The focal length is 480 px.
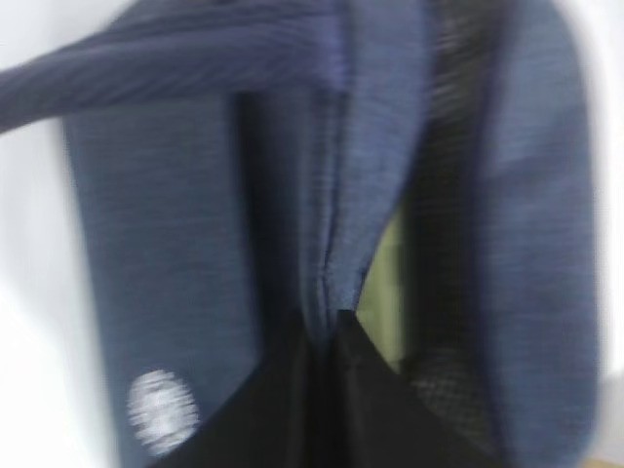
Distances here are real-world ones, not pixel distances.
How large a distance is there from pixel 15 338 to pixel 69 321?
0.023 m

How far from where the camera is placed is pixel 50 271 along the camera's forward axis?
0.764 feet

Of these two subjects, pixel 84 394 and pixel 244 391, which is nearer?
pixel 244 391

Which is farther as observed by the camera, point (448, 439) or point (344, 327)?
point (344, 327)

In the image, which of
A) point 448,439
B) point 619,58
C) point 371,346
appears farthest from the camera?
point 619,58

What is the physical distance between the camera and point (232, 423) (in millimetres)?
72

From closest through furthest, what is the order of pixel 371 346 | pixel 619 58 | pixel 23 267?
pixel 371 346 → pixel 23 267 → pixel 619 58

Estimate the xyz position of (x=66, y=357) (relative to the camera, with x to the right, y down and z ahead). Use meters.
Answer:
(-0.120, 0.068, 0.236)

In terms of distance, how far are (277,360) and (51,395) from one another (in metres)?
0.192

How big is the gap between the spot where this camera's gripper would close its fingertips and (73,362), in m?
0.172

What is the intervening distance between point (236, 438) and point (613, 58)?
628 mm

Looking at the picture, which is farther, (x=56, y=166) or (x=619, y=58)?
(x=619, y=58)

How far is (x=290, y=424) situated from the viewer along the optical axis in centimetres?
7.1

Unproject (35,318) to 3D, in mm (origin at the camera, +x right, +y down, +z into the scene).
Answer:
(-131, 47, 229)

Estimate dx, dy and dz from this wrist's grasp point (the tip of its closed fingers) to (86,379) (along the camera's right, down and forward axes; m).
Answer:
(-0.115, 0.049, 0.120)

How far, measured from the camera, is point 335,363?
0.095 m

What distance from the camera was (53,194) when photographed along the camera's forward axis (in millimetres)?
234

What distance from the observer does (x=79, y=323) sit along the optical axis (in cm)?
24.0

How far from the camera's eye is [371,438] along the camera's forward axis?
6.8cm

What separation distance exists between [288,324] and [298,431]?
0.125 feet

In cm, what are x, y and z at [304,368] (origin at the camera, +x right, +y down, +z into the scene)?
(-0.1, 2.8, 9.0)

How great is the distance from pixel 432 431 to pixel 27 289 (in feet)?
0.716

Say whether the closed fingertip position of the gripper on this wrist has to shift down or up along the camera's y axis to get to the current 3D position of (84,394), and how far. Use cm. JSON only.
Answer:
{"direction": "down", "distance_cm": 5.6}

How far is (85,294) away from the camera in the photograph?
0.241 meters

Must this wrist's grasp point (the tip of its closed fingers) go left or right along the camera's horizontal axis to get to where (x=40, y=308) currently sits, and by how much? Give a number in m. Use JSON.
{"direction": "left", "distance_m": 0.131}

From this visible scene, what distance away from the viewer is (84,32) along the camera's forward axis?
24.2 cm

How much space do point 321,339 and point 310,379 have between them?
0.011 m
